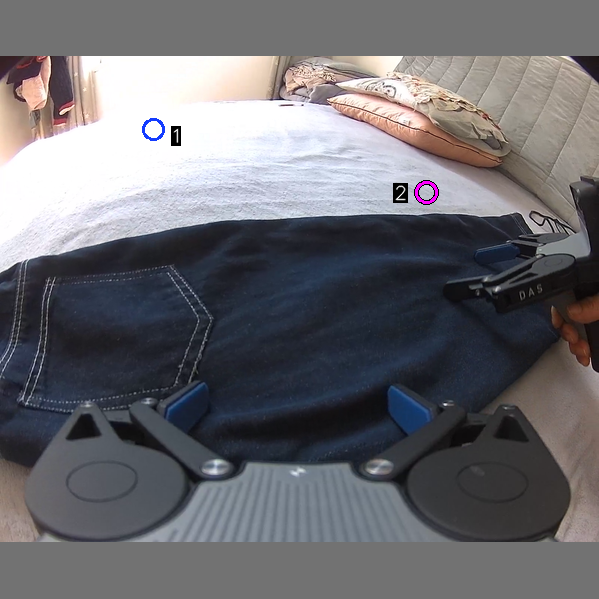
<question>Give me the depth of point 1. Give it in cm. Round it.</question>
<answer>About 60 centimeters</answer>
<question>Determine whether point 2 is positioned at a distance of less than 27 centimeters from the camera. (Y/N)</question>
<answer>N</answer>
